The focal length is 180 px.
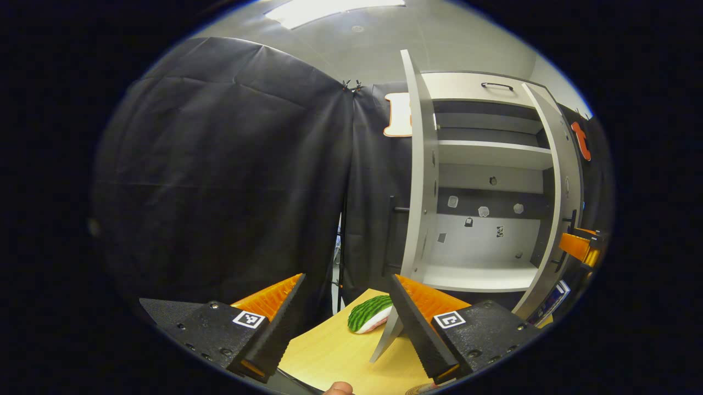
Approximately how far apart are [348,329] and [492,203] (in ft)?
2.627

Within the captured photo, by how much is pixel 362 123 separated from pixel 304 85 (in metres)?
0.406

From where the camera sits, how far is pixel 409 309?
0.086 meters

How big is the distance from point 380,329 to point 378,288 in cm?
31.5

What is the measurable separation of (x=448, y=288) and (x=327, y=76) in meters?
1.145

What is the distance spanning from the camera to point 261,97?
1.480 ft

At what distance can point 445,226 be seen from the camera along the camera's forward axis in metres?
0.625

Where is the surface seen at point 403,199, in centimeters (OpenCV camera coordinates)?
(23.7, -0.3, 76.7)

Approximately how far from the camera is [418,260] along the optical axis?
229 millimetres

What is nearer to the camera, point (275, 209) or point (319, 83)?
point (275, 209)

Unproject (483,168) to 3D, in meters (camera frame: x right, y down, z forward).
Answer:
(0.529, -0.143, 0.550)

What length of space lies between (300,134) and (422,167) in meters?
0.574

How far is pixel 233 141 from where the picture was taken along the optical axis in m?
0.409

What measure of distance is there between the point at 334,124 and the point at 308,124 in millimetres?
172

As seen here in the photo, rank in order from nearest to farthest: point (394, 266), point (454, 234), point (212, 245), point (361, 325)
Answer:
point (212, 245) < point (361, 325) < point (454, 234) < point (394, 266)

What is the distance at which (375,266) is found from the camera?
82.0cm

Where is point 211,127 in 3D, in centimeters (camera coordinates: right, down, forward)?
(-39.8, -23.6, 33.8)

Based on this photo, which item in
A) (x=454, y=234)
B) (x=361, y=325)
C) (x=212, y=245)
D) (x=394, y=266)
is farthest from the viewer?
(x=394, y=266)

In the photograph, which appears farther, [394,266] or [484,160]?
[394,266]

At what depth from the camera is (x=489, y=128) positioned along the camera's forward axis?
1.627 ft

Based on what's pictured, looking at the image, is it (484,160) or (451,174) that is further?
(451,174)

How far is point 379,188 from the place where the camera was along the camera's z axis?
0.826 metres

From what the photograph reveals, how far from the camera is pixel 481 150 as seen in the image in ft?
1.308
